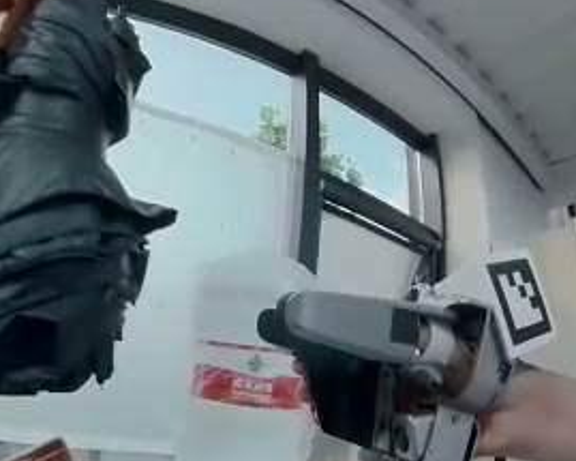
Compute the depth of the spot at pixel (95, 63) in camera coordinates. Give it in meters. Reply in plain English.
From where the picture was taken, the spot at pixel (95, 63) is about 0.135 m away.
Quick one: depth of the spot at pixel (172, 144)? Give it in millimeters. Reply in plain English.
In this image, the depth of the spot at pixel (172, 144) is roughly 1184 mm.
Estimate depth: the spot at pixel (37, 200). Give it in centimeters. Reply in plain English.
In this image, the depth of the spot at pixel (37, 200) is roughly 8.6 cm.
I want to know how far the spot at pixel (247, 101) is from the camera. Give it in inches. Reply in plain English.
The spot at pixel (247, 101) appears at a camera distance of 58.2 in.
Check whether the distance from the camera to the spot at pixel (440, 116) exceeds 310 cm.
no
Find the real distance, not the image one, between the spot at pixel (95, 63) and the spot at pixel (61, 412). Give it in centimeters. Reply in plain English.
The actual distance between the spot at pixel (95, 63) and the spot at pixel (61, 412) is close to 99.9 cm.
